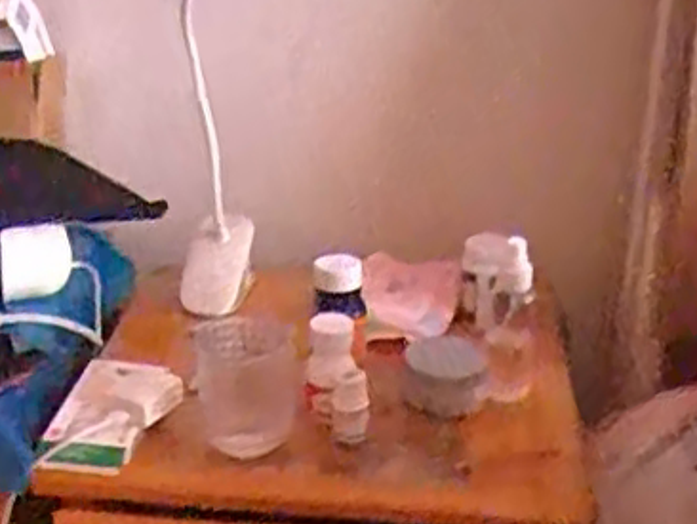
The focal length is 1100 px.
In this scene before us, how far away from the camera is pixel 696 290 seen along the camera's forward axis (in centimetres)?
96.6

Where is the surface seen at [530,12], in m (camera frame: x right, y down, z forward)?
(0.216, -0.298, 1.337)

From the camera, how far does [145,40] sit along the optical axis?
1183 mm

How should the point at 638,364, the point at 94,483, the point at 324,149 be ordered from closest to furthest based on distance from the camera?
1. the point at 94,483
2. the point at 638,364
3. the point at 324,149

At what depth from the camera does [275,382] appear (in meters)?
0.868

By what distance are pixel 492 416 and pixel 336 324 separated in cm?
14.4

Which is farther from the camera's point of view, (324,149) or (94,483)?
(324,149)

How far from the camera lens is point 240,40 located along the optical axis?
1.125 metres

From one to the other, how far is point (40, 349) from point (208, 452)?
7.91 inches

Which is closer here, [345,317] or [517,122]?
[345,317]

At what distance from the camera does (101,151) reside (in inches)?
54.57

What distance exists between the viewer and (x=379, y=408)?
889 mm

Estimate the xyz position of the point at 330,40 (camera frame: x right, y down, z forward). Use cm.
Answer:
(-2.0, -24.4, 121.2)

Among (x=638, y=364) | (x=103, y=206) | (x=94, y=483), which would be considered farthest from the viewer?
(x=103, y=206)

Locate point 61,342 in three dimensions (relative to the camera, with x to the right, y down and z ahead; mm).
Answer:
(-254, 71, 955)

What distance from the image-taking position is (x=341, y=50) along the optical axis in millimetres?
1243

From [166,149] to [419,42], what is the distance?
357 millimetres

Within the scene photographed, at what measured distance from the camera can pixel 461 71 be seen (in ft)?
4.501

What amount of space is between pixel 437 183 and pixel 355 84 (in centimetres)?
22.3

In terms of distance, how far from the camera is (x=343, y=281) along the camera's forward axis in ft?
3.036

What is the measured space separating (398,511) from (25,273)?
40.9 cm

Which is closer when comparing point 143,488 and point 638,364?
point 143,488

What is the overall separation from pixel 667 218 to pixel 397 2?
0.425 m
